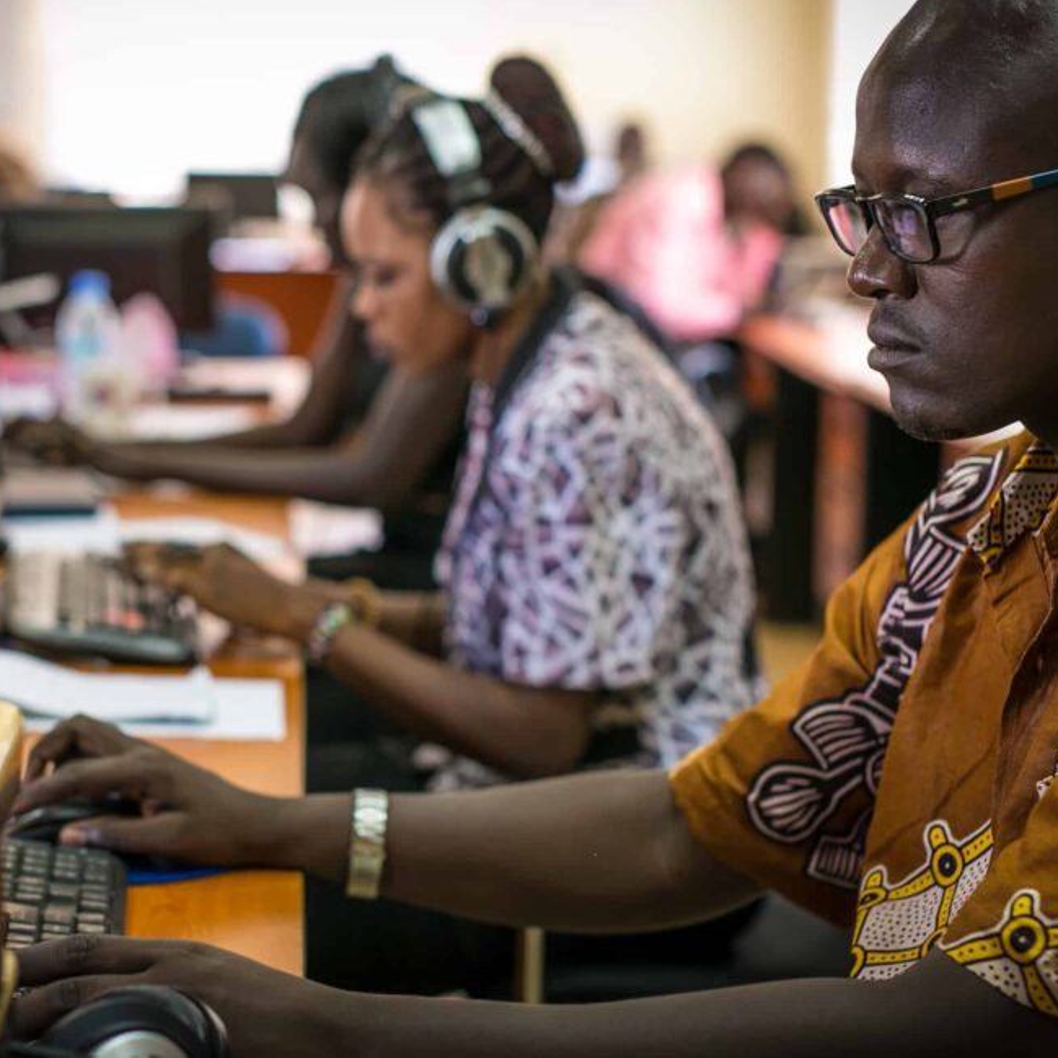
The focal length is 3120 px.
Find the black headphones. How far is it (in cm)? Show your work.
Pixel: (473, 220)
Endpoints: (462, 103), (489, 325)
Span in the image = sqrt((489 - 462)**2 + (325 - 103)**2) = 224 px
True span ~ 18.0 cm
Distance = focal length * true span / span in the image = 3120 * 18.0 / 224 = 250.7 cm
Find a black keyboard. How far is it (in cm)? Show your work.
Pixel: (95, 610)
Endpoints: (4, 582), (198, 639)
Span in the image = sqrt((198 - 4)**2 + (639 - 582)**2) = 202 px
True span ~ 16.5 cm
Distance = focal length * true span / span in the image = 3120 * 16.5 / 202 = 254.9 cm
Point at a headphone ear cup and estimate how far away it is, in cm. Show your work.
Pixel: (141, 1026)
Endpoints: (44, 1032), (225, 1027)
Span in the image = sqrt((225 - 44)**2 + (1032 - 1027)**2) = 181 px
True span ~ 8.9 cm
Distance = focal length * true span / span in the image = 3120 * 8.9 / 181 = 153.4 cm
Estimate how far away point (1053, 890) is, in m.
1.592
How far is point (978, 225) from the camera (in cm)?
169.7
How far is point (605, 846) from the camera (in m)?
1.940
